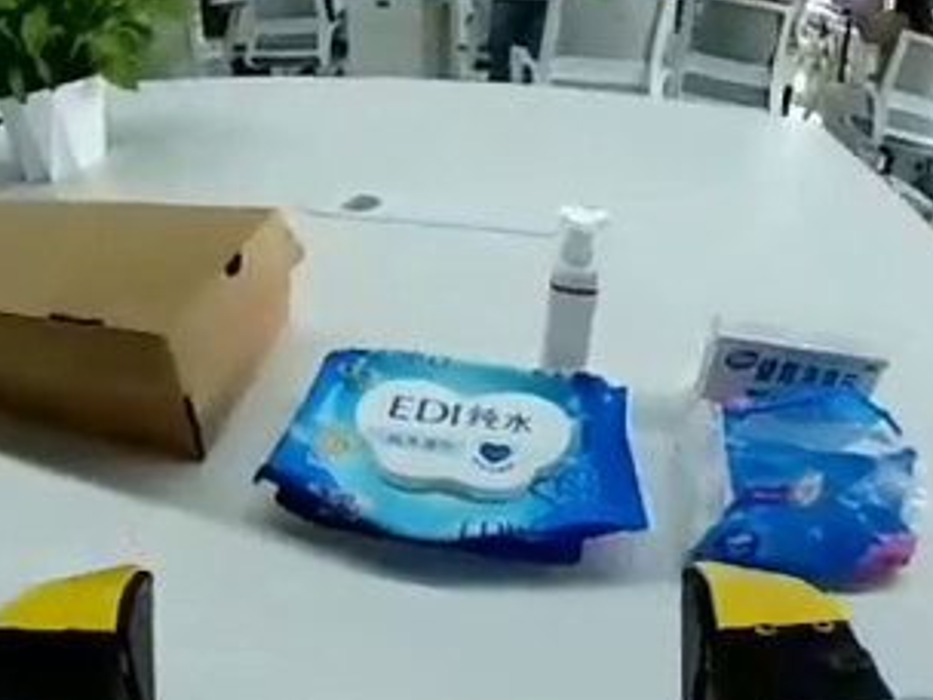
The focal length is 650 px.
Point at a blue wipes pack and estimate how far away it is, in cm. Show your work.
Position in the image: (495, 458)
Endpoints: (286, 432), (636, 477)
Size in the image = √((636 − 286)² + (477 − 432)²) = 353 px
Real size ≈ 17.7 cm
Depth = focal length × real size ÷ size in the image = 650 × 17.7 ÷ 353 = 32.6 cm
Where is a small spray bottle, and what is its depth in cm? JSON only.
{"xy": [572, 287], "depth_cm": 35.3}
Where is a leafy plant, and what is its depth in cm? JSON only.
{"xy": [47, 19], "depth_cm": 61.6}
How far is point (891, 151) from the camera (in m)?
2.317
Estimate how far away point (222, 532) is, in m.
0.310
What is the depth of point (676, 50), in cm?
224.9
